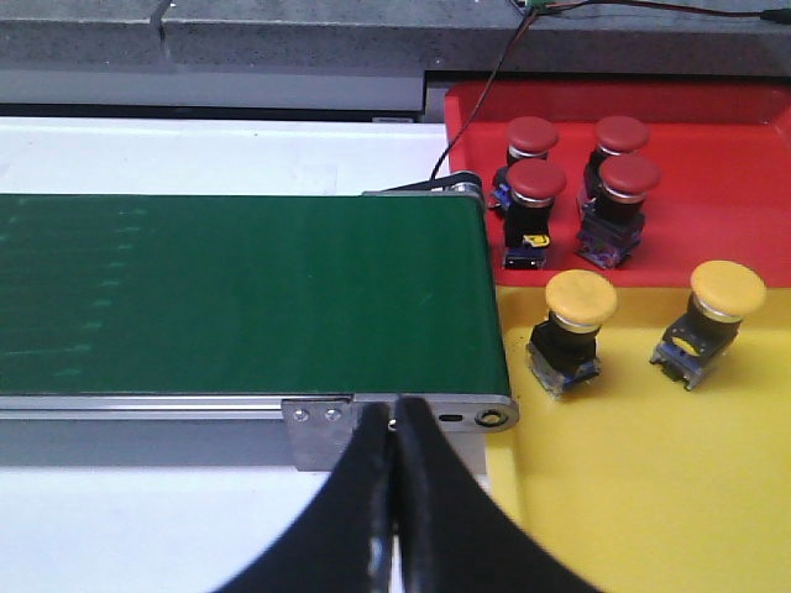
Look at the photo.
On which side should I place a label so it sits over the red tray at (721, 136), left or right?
Right
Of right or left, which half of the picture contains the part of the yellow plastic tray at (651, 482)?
Right
